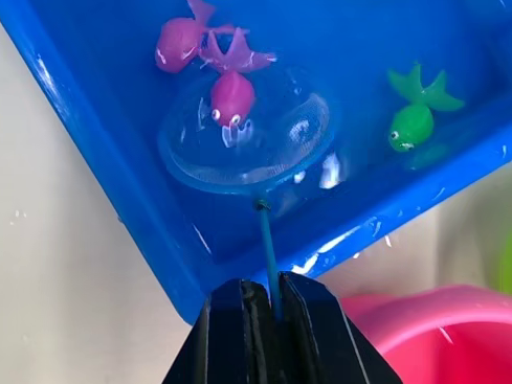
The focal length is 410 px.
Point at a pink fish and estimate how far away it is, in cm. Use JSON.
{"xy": [231, 98], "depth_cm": 16.9}
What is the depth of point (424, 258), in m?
0.208
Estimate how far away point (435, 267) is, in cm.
20.9
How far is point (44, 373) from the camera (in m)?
0.200
